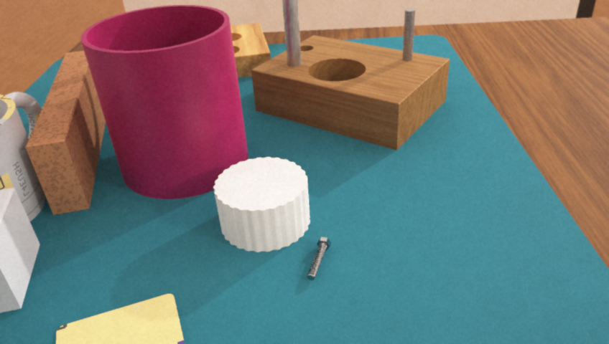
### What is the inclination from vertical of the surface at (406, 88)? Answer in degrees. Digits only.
90

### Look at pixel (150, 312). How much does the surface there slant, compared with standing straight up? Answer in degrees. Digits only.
90

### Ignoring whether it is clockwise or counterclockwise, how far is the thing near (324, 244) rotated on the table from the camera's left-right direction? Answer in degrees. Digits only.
73

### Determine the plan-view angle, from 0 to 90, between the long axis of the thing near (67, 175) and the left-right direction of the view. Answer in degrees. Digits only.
77

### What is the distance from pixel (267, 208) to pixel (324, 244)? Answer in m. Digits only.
0.037

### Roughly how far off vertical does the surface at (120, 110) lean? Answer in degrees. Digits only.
0

